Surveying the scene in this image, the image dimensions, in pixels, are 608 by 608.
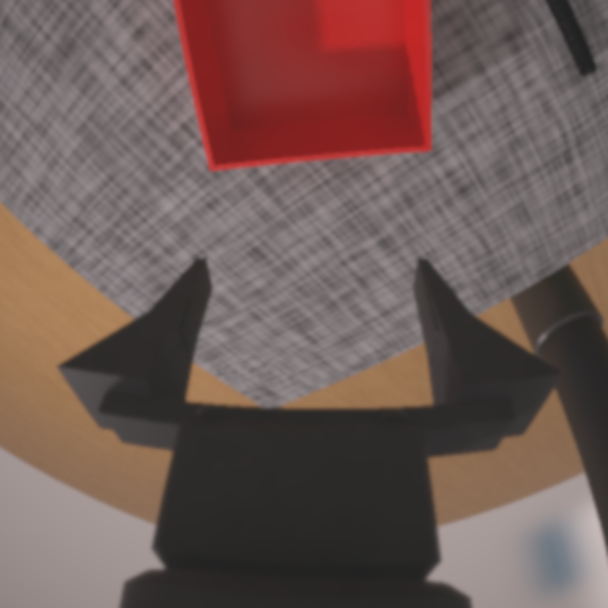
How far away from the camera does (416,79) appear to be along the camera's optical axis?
0.217 m

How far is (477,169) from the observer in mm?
294

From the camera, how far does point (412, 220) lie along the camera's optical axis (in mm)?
329

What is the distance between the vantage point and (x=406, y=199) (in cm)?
31.5

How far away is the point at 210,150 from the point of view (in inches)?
9.09

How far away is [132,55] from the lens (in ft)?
0.785

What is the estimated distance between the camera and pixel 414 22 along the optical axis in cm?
19.3

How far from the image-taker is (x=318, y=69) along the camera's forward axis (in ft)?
0.799

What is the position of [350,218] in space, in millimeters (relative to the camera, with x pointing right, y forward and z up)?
(36, 330, 67)
